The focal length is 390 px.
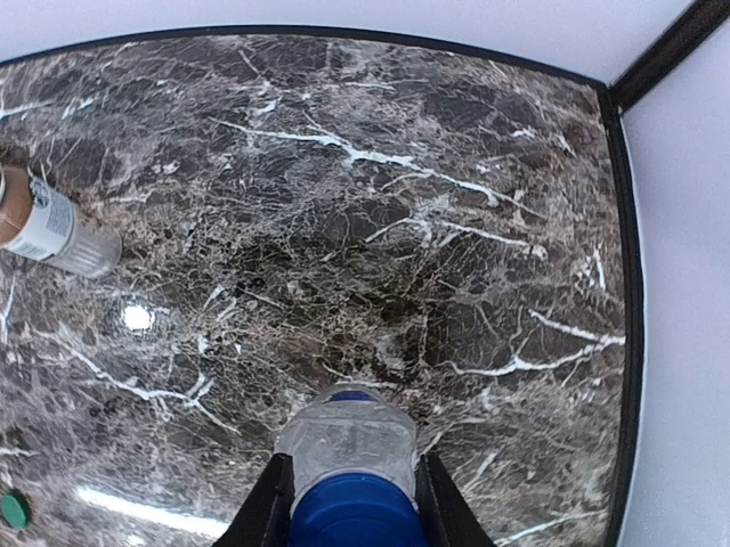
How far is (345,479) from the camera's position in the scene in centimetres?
8.2

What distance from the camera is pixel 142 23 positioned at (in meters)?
0.355

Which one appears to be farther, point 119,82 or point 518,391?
point 119,82

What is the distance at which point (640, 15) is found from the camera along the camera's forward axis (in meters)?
0.278

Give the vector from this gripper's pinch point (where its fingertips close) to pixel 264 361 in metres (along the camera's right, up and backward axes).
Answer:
(-0.072, -0.017, -0.206)

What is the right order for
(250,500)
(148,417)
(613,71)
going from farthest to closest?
1. (613,71)
2. (148,417)
3. (250,500)

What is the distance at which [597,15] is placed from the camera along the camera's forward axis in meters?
0.301

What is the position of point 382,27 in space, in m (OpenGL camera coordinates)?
(0.032, 0.278, -0.380)

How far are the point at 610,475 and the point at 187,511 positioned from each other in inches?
15.58

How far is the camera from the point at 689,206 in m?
0.314

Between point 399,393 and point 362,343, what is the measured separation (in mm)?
51

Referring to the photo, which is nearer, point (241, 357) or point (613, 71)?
point (241, 357)

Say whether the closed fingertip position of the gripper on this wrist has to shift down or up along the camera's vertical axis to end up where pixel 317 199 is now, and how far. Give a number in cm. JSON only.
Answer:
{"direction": "up", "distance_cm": 11.5}

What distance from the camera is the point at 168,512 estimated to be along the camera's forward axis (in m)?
0.268

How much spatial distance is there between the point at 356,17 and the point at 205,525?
52.3 centimetres

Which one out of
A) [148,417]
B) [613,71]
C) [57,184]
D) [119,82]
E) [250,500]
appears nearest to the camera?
[250,500]

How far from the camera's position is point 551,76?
37.2 cm

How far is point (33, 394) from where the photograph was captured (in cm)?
27.7

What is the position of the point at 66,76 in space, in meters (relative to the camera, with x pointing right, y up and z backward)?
(-0.349, 0.240, -0.342)

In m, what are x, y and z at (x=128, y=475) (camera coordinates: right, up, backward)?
(-0.198, -0.177, -0.272)

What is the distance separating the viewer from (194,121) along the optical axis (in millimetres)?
336

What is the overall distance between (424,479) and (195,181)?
31.8 cm

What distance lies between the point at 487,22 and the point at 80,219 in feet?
1.437

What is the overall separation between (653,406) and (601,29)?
429 millimetres

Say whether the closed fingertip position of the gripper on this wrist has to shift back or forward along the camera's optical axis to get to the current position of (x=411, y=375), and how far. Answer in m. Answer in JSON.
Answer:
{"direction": "forward", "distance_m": 0.210}

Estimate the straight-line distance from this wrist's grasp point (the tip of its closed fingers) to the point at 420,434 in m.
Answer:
0.222
